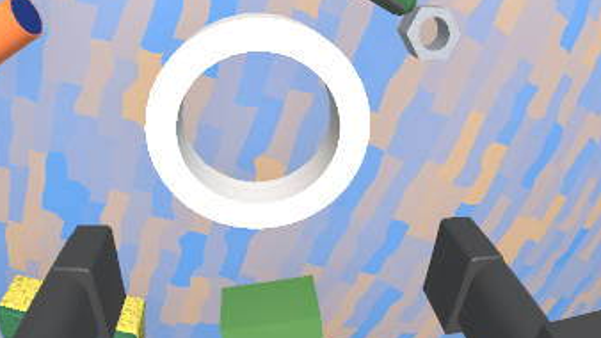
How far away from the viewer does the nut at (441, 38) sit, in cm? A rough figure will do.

20 cm

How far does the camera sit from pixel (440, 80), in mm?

216 mm

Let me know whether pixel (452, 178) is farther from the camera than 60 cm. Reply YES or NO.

NO

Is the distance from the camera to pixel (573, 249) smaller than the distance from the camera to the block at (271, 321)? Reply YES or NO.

NO

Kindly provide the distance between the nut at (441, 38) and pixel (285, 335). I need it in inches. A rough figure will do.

7 in

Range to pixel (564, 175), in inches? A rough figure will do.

10 in

